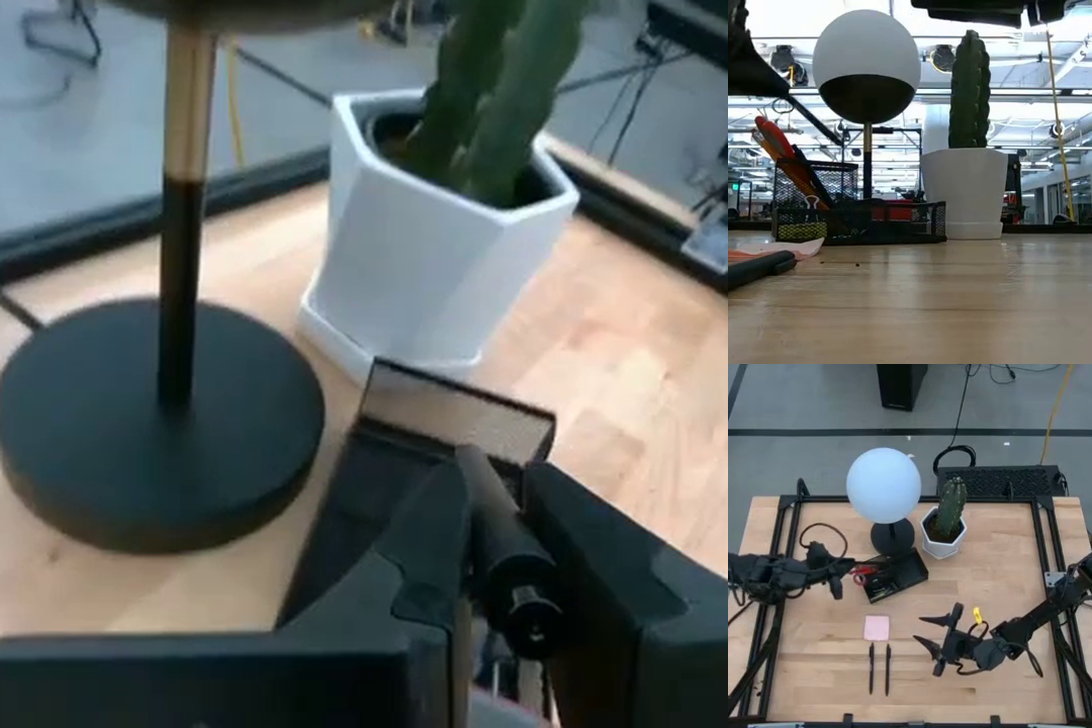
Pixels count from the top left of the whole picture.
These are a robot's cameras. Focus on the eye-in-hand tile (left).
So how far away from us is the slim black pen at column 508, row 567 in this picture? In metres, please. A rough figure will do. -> 0.08 m from the camera.
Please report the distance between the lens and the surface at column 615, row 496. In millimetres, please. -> Looks like 381 mm.
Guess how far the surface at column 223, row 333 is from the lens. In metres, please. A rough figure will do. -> 0.37 m or so.
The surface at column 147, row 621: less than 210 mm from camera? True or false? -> False.
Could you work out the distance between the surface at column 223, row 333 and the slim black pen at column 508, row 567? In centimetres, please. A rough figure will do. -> ~31 cm
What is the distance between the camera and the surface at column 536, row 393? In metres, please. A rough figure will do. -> Roughly 0.44 m.
